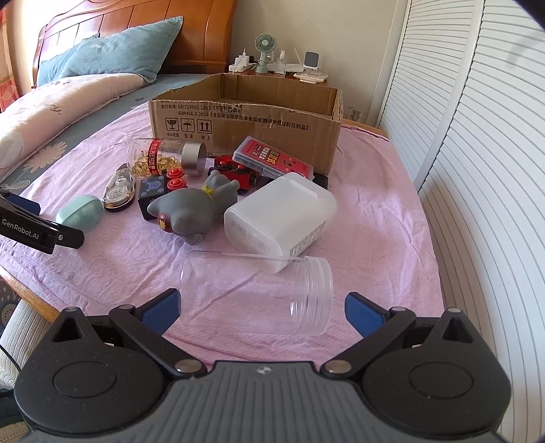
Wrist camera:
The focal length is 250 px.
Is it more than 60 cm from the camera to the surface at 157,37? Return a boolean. true
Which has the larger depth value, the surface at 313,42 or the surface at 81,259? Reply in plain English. The surface at 313,42 is the more distant one.
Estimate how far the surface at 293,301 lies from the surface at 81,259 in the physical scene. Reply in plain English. The distance is about 19.6 cm.
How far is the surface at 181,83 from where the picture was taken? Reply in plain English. The camera is 89.7 cm from the surface at 181,83.
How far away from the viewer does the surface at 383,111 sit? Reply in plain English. Depth: 114.5 cm.
